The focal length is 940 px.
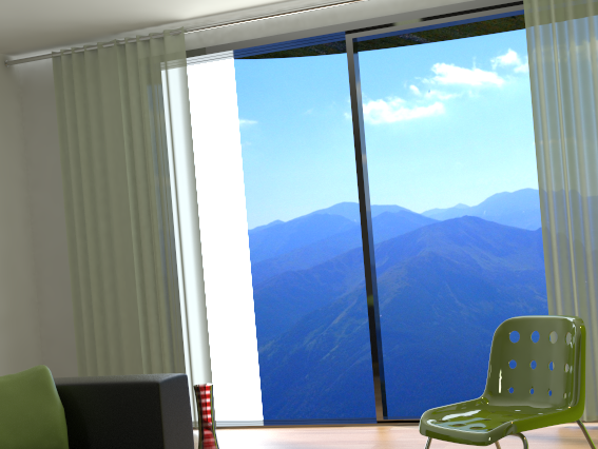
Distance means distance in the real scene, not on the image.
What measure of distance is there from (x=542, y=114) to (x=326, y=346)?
7.07 meters

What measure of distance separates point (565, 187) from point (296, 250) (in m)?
6.92

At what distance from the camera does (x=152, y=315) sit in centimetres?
610

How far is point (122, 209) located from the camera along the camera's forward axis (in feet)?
20.3

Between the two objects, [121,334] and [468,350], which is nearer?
[121,334]

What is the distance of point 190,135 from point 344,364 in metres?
6.47

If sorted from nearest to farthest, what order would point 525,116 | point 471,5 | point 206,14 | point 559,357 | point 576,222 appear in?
point 559,357 → point 576,222 → point 471,5 → point 206,14 → point 525,116

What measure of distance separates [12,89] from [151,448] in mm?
3749

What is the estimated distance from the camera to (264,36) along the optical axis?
599cm

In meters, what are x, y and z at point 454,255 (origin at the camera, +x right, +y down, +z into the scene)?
(1.95, 0.39, 11.72)

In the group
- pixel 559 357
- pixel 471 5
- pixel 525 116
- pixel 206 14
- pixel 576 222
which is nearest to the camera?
pixel 559 357

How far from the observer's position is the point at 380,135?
11964 mm

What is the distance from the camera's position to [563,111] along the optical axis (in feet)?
17.0

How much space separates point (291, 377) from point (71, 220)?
600 cm

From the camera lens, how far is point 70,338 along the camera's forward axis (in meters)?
6.48

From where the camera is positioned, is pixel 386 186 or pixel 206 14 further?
pixel 386 186

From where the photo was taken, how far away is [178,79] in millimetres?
6061

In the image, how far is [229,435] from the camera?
18.9 feet

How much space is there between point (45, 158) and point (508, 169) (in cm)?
662

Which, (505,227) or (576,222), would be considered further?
(505,227)

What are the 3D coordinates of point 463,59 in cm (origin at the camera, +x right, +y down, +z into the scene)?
(205, -205, 1175)

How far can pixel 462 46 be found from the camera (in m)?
11.8

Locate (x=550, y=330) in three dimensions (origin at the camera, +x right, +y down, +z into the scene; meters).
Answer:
(0.93, 0.39, 3.45)
